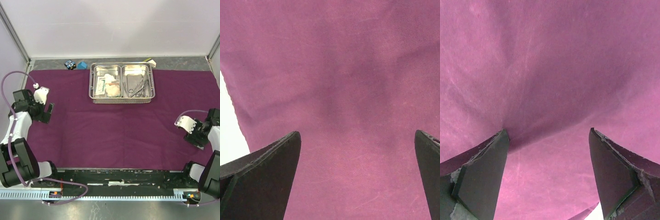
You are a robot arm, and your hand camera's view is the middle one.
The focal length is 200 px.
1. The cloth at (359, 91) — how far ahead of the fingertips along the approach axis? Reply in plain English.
The along-axis distance from the fingertips to the cloth at (359, 91) works out to 2.6 in.
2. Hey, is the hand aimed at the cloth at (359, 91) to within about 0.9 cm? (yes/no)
No
